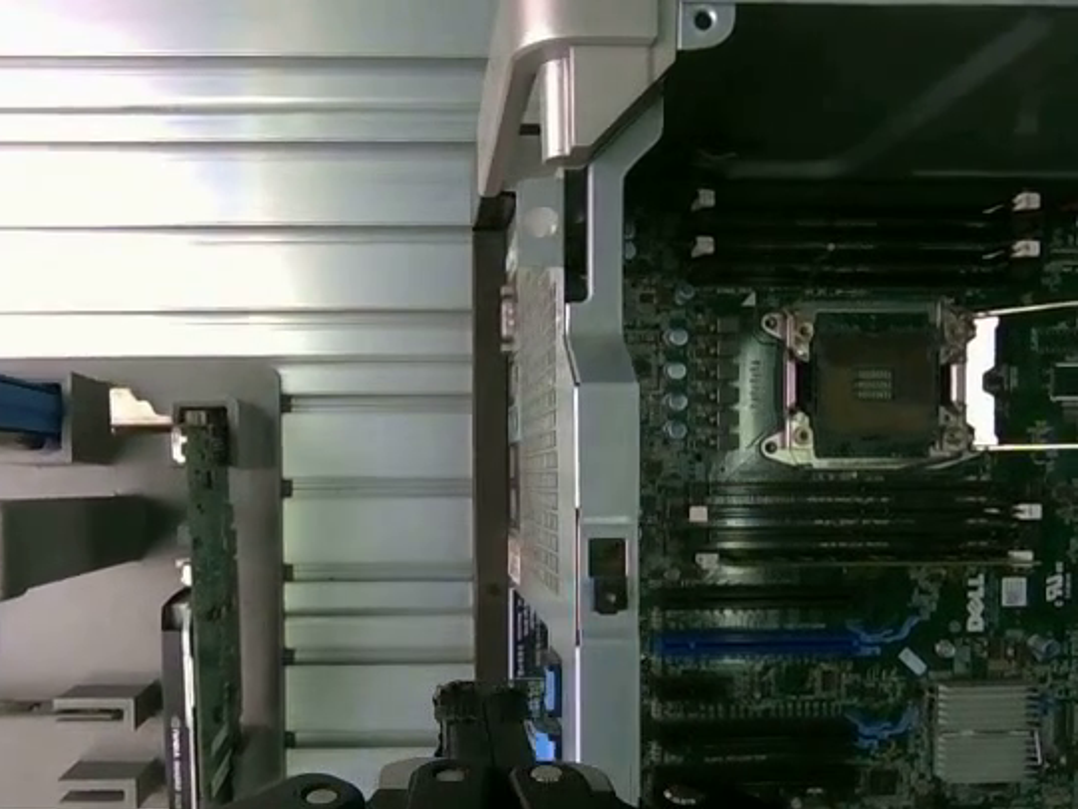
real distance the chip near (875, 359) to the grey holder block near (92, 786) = 397 mm
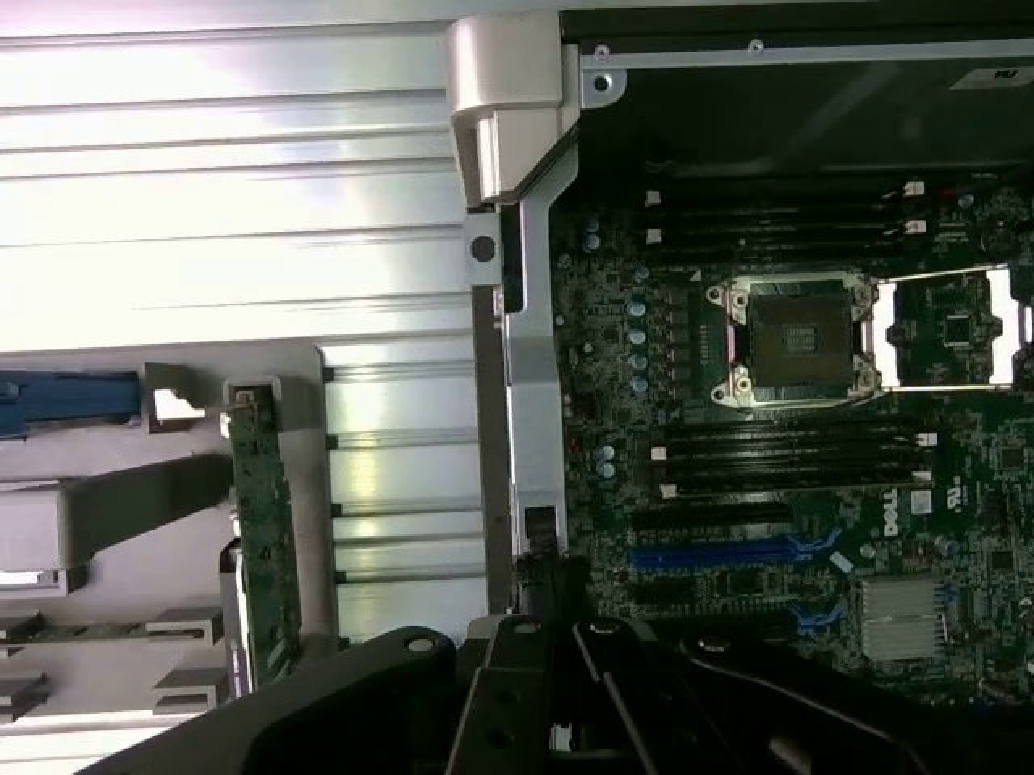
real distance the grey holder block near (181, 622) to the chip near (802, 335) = 375 mm
